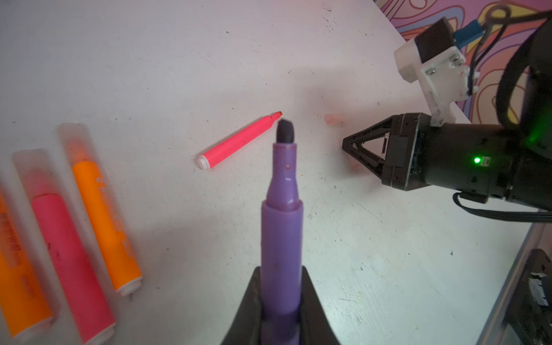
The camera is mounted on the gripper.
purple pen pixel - column 282, row 209
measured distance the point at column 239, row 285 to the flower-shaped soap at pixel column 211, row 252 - not in frame
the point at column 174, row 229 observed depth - 16.2 centimetres
